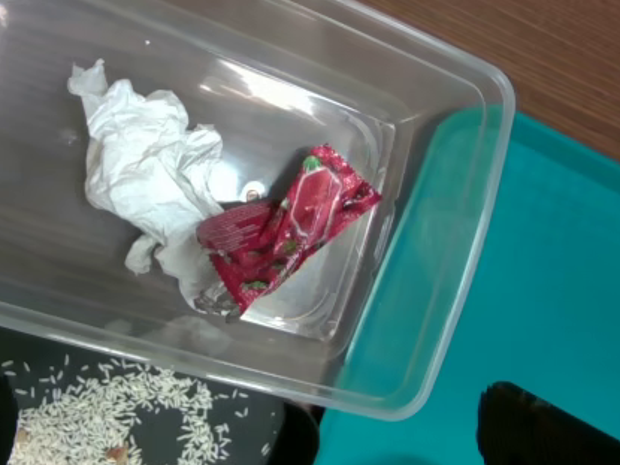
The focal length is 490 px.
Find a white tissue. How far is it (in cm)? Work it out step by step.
Pixel: (150, 159)
Edges: (85, 193), (209, 173)
Span in the image = √((209 − 85)² + (193 − 173)²) = 126 px
Actual span ≈ 7.1 cm
Depth = focal length × actual span ÷ span in the image = 490 × 7.1 ÷ 126 = 27.6 cm
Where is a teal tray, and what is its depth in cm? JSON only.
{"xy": [595, 316], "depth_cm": 38.5}
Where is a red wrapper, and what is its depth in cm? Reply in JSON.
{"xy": [263, 236], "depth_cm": 28.8}
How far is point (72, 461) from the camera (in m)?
0.305
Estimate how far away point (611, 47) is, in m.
0.381
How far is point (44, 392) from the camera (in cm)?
30.1
